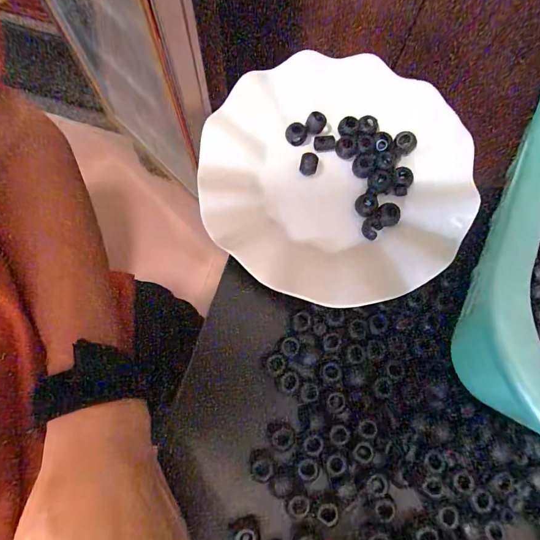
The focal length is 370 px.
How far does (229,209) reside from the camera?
0.245 metres

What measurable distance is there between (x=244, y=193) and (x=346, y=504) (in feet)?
0.663

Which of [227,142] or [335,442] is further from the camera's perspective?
[227,142]

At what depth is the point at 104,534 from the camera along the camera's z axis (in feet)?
0.531

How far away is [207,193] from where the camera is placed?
9.45 inches

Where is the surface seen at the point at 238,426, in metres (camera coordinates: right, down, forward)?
(-0.019, 0.096, 0.227)

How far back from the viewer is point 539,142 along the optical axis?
158 mm

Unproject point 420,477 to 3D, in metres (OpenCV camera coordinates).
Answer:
(0.086, 0.119, 0.212)

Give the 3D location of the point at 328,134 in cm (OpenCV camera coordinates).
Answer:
(4.3, -10.1, 27.0)

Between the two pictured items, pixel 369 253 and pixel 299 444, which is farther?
pixel 369 253

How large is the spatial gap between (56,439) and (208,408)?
0.084 meters

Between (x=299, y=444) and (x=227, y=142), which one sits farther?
(x=227, y=142)

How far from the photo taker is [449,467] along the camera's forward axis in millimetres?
213

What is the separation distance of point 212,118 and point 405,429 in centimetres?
23.4

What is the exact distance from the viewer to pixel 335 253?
0.248m

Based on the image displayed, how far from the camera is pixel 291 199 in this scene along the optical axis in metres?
0.263

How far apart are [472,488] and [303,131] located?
0.250 meters

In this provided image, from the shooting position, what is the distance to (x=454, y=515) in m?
0.207

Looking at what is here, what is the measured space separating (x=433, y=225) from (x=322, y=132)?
0.103 m

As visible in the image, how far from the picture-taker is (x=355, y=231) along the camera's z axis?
255 mm

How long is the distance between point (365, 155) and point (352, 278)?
0.314 ft
